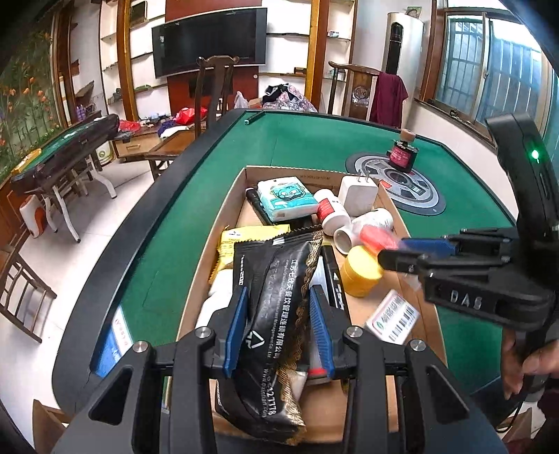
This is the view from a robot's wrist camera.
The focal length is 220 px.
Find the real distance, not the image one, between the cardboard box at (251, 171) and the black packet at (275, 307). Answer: approximately 9.2 inches
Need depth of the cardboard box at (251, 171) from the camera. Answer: approximately 11.7 inches
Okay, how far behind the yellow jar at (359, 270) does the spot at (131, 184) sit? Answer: approximately 59.0 inches
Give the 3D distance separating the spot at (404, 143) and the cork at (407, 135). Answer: approximately 1.1 inches
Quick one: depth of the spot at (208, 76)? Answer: approximately 68.3 inches
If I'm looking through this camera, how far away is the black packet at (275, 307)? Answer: approximately 4.1 inches
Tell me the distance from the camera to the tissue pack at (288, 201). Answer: approximately 9.4 inches
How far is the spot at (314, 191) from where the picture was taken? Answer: approximately 12.3 inches
